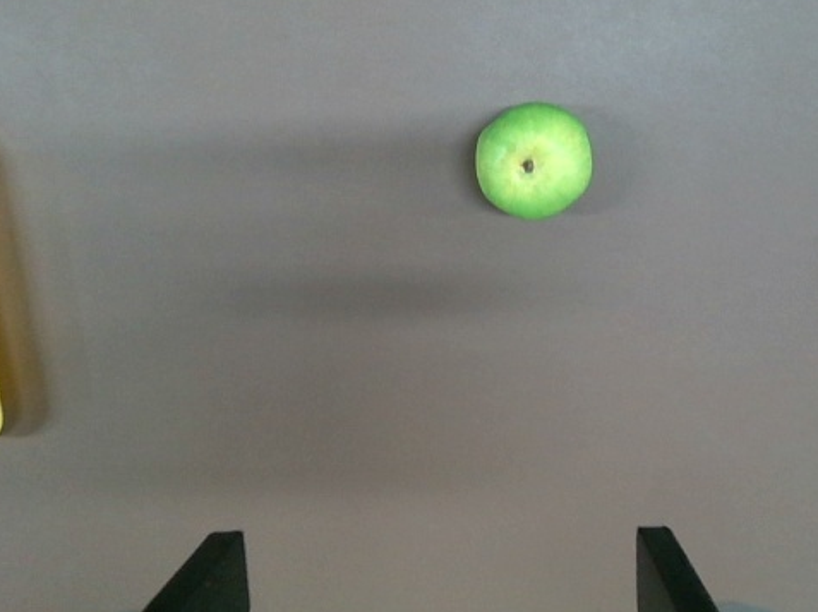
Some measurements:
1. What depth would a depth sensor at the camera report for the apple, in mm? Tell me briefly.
The camera is separated from the apple by 420 millimetres.
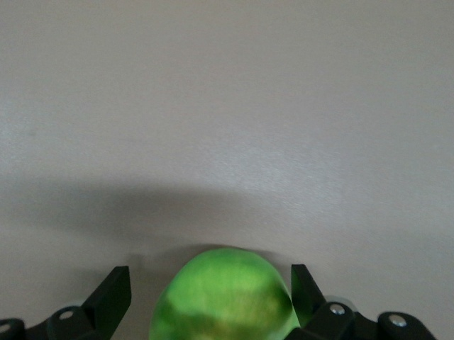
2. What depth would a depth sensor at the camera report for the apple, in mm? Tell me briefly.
The camera is separated from the apple by 141 millimetres.
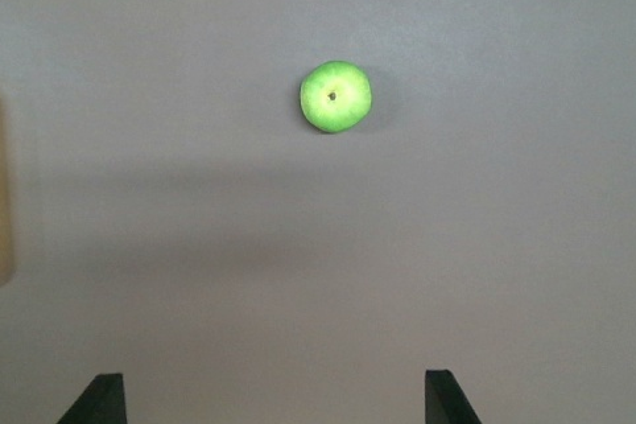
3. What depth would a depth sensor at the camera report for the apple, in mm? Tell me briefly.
The camera is separated from the apple by 535 millimetres.
